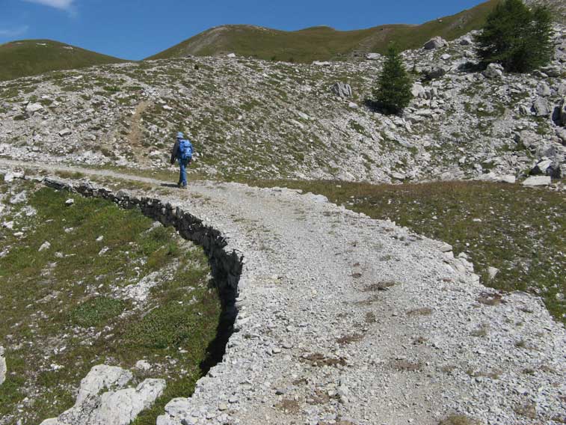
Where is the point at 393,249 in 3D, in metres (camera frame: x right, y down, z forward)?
(4.47, 1.49, 15.18)

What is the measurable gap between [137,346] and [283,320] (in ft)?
18.5

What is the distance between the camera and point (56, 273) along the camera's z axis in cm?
1872

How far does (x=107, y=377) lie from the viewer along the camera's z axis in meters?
10.7

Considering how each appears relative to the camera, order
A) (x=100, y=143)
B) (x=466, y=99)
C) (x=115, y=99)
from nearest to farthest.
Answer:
1. (x=100, y=143)
2. (x=115, y=99)
3. (x=466, y=99)

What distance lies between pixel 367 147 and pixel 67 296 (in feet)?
121

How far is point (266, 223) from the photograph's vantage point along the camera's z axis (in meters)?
18.4

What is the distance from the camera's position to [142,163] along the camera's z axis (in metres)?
31.5

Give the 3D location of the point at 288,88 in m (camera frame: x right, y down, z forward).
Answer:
(0.74, -17.48, 53.12)

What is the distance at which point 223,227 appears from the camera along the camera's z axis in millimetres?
17516

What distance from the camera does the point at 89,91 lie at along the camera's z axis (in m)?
39.4

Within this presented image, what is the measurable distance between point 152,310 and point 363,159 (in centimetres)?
3319

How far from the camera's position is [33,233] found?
22281 millimetres

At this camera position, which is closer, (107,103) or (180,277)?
(180,277)

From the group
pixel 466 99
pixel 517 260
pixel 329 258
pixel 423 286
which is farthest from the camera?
pixel 466 99

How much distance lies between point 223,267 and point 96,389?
6.61 m

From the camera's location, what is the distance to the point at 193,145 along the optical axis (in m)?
35.3

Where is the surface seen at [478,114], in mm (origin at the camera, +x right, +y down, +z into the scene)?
(26579, -13391, 51219)

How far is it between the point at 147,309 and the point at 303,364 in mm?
8285

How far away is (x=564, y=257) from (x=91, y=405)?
770 inches

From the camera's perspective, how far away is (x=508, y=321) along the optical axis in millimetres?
10070

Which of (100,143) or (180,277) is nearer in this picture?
(180,277)

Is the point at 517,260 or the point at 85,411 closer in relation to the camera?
the point at 85,411
